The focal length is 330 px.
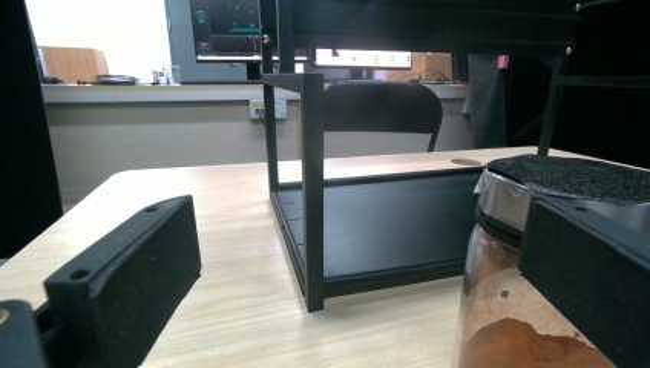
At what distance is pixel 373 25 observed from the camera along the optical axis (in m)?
0.323

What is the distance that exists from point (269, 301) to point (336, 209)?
0.135m

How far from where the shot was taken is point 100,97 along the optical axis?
4.454 ft

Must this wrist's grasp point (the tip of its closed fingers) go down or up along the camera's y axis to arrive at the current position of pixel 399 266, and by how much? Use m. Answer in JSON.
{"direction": "down", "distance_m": 0.050}

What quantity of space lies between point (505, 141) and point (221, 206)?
1483mm

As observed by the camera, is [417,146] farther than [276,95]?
Yes

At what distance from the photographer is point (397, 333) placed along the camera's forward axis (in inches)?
7.58

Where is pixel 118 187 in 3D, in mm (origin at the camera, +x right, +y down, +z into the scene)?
(-283, 4, 455)

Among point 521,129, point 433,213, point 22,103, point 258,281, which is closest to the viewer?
point 258,281

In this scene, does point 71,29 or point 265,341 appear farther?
point 71,29

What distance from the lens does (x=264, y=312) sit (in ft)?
0.694

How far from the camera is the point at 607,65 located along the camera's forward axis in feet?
3.942

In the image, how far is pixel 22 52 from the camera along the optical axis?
104.9cm

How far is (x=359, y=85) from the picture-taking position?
3.763ft

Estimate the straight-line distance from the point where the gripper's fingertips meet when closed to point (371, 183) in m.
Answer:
0.303

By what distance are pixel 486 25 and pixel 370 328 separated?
0.336 meters

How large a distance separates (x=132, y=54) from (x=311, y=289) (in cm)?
418.1

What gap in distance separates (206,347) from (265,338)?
0.109 feet

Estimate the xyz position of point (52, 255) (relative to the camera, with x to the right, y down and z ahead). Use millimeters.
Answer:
(-234, 61, 284)

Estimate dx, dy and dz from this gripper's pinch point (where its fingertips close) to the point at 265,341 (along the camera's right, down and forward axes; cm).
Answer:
(-4.3, 8.1, 7.5)

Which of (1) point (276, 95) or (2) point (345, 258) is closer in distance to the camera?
(2) point (345, 258)

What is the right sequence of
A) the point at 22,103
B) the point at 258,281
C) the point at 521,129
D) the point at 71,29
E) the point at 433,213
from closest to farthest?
1. the point at 258,281
2. the point at 433,213
3. the point at 22,103
4. the point at 521,129
5. the point at 71,29

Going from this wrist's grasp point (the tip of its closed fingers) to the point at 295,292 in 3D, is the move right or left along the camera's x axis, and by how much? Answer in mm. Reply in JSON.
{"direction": "left", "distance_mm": 30}

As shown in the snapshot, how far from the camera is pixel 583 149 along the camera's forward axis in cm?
130.5

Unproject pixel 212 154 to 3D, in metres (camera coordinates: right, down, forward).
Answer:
(-0.520, -0.141, 1.539)

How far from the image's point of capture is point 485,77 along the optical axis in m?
1.491

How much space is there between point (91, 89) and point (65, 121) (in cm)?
17.6
